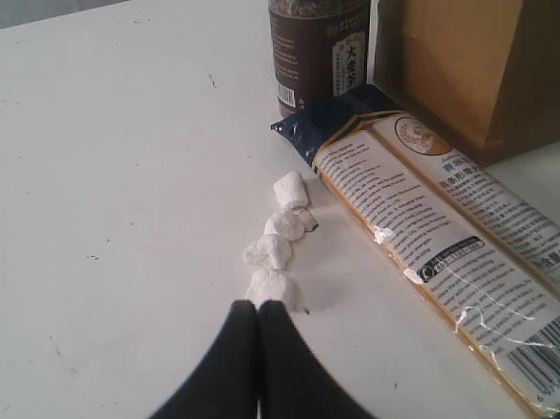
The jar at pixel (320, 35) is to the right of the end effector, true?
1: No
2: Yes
2

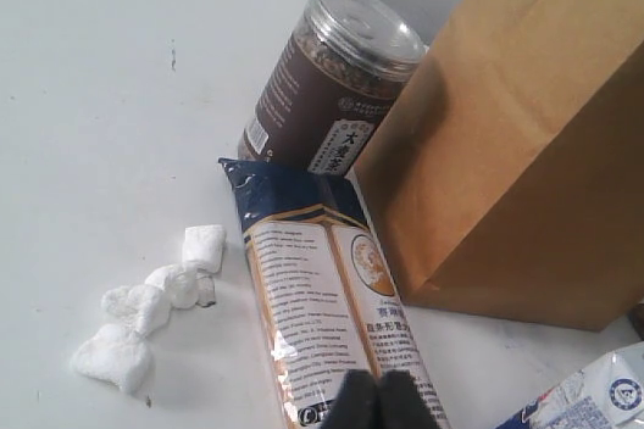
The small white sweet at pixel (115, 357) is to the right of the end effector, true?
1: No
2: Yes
1

